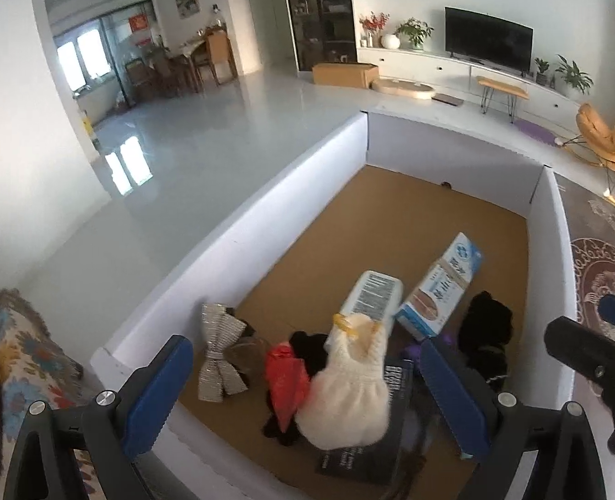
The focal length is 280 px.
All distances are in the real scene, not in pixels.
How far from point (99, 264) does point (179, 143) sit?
126.8cm

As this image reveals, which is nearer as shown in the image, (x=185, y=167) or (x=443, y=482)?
(x=443, y=482)

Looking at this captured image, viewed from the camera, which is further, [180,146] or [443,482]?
[180,146]

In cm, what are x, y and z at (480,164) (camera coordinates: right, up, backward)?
(25.6, 12.9, -34.7)

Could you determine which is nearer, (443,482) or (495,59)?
(443,482)

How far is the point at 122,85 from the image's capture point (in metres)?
3.25

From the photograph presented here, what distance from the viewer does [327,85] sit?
8.509 ft

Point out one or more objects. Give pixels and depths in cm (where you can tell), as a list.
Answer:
- white-walled box (238,235): 26.5 cm
- cream knitted pouch (352,396)

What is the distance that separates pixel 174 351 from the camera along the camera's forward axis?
0.283 ft

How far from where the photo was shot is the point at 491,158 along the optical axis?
32.9cm

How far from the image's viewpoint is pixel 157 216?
1274 millimetres

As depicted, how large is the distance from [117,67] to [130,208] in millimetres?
3698

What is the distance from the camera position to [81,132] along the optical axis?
204.8 cm

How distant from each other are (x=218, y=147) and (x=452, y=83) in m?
2.27

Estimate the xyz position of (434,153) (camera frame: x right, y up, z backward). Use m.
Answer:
(0.198, 0.151, -0.389)

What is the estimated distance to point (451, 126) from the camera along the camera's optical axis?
13.79 inches

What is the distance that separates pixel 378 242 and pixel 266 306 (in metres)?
0.15

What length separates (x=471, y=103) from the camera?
2.11 metres
